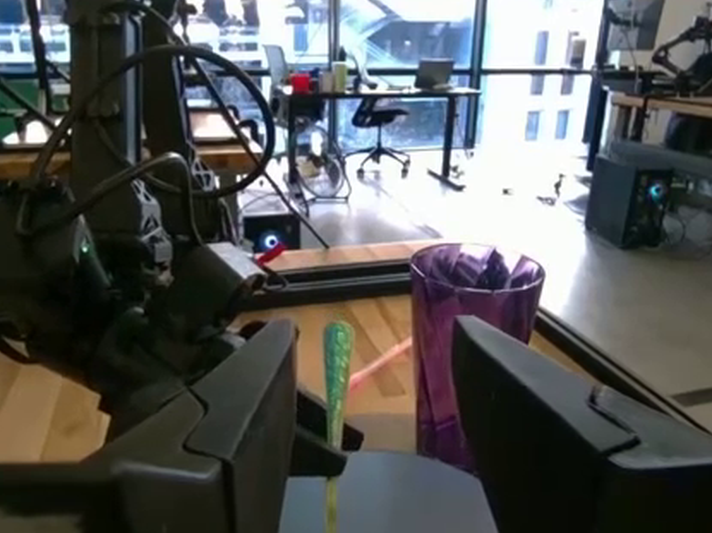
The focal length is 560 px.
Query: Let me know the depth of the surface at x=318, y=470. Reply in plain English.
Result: The depth is 28.8 centimetres.
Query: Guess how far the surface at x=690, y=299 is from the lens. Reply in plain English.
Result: I'd say 277.9 centimetres.
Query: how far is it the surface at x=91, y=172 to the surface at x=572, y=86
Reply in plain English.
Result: Straight line: 517.6 centimetres.
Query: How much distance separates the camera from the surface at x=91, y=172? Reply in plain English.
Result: 31.3 centimetres or so.
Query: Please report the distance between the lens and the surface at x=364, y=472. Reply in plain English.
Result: Close to 33.9 centimetres.
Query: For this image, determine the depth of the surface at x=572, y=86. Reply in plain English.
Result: 483.4 centimetres, roughly.
